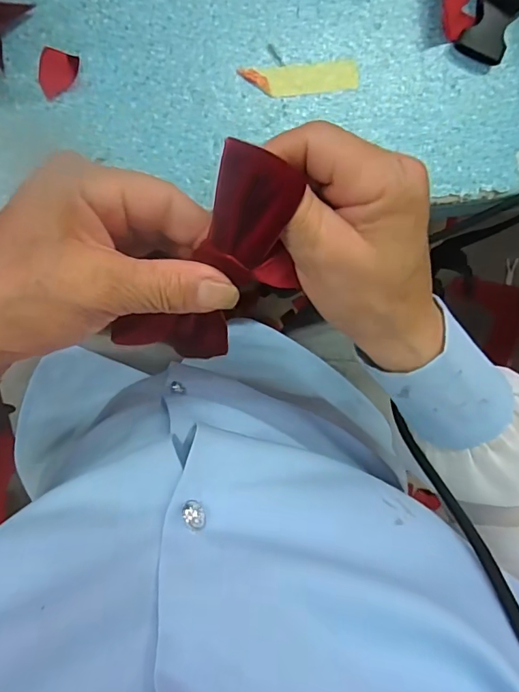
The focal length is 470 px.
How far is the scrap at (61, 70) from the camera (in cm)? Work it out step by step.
Opposite edges: (50, 47), (50, 101)
Actual span: about 3.1 cm
Apparent span = 101 - 47 = 54 px
Distance = focal length * actual span / apparent span = 470 * 3.1 / 54 = 27.0 cm
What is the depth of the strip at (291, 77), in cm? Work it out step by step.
Opposite edges: (238, 75), (357, 66)
Actual span: about 7.2 cm
Apparent span = sqrt((357 - 238)^2 + (75 - 66)^2) = 119 px
Distance = focal length * actual span / apparent span = 470 * 7.2 / 119 = 28.4 cm
